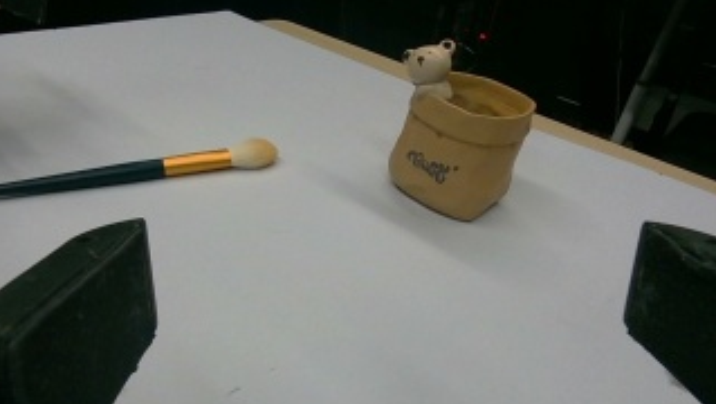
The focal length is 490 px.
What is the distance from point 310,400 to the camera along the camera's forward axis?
20.4 cm

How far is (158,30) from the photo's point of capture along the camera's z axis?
60.5 centimetres

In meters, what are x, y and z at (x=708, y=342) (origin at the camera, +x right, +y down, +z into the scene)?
(0.053, 0.021, 0.074)

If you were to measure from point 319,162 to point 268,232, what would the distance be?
3.79 inches

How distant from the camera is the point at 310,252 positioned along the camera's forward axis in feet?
0.933

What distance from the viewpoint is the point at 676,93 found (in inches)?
40.69

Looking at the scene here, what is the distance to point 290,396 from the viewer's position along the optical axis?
0.205 m

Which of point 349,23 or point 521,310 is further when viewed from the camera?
point 349,23

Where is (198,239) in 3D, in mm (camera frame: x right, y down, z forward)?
(-93, 22, 283)

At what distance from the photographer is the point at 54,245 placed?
263 millimetres

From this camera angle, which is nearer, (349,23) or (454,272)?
(454,272)

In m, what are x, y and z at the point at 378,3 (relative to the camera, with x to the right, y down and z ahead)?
(0.067, -0.669, 1.648)

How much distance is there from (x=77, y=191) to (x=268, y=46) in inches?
13.87

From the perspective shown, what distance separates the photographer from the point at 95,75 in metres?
0.463

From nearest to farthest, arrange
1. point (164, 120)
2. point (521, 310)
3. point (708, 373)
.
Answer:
point (708, 373), point (521, 310), point (164, 120)

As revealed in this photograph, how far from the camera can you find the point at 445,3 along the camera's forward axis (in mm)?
1837

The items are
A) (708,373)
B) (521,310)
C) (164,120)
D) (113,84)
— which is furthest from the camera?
(113,84)

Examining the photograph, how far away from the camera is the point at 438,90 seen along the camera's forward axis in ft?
1.000

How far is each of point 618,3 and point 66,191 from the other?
1.902 meters

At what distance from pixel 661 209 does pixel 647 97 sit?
53.28 inches

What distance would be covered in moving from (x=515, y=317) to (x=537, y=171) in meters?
0.176

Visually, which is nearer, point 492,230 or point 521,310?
point 521,310

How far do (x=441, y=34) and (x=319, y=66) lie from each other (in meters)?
1.462
